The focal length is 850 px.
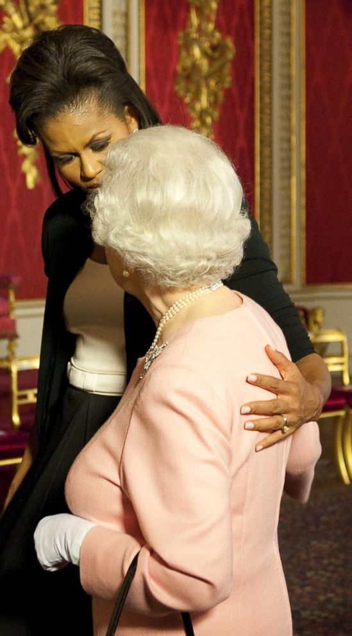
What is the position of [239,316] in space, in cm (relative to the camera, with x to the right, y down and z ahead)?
(10, 0, 138)

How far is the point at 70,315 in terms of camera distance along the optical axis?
2.05 metres

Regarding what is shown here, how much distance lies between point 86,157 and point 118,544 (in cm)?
91

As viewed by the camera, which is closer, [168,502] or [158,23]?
[168,502]

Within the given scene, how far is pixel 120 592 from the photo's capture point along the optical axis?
124cm

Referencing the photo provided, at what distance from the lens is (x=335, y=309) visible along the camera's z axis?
7.73 metres

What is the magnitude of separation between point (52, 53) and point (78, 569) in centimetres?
113

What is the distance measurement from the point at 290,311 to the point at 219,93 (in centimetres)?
548

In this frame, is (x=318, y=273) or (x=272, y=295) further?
(x=318, y=273)

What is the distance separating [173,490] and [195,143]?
549 millimetres

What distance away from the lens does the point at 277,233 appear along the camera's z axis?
742cm

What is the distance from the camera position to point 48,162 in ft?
6.84

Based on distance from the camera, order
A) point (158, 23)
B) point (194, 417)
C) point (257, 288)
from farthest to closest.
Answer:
point (158, 23) → point (257, 288) → point (194, 417)

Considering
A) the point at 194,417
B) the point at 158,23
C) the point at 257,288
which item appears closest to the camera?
the point at 194,417

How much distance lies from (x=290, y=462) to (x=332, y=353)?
20.6ft

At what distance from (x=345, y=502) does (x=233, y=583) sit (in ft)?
10.7

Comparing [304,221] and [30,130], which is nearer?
[30,130]

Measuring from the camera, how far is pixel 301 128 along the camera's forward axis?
7457mm

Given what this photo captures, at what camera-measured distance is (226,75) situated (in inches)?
277

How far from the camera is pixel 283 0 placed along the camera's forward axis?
7.29 m

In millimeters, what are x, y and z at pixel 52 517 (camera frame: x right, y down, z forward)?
(-204, 330, 1399)

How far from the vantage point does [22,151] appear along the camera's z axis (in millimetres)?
6109

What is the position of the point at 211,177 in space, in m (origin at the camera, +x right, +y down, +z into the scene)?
(0.06, -0.22, 1.33)
